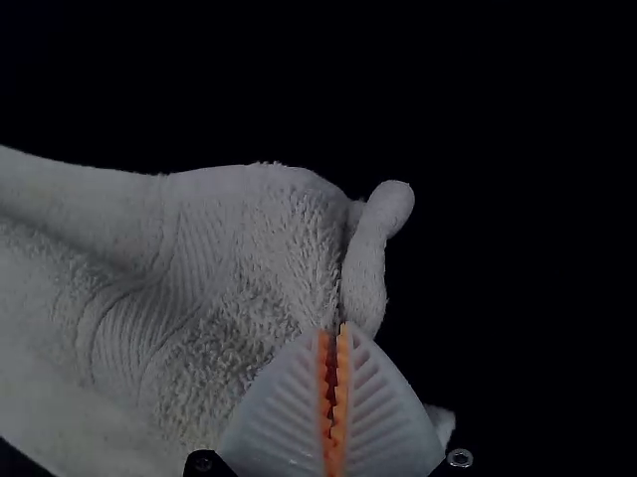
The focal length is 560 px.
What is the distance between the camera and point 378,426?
0.094 meters

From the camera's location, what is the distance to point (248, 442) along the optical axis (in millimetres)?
93

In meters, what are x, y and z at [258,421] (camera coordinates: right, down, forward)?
(-0.012, 0.032, 0.097)

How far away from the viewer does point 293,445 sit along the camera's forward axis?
92 mm

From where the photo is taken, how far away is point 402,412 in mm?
95

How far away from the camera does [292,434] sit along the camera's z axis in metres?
0.094

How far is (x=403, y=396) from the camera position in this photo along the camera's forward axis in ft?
0.323

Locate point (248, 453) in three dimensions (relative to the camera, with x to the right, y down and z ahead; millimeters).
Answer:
(-14, 37, 91)

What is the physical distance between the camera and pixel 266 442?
93 millimetres

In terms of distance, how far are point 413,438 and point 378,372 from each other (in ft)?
0.054

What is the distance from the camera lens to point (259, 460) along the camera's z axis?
90 mm

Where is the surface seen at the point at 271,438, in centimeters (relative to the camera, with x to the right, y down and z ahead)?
(-1.0, 3.4, 9.3)

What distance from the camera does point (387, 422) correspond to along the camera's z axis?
0.309 ft
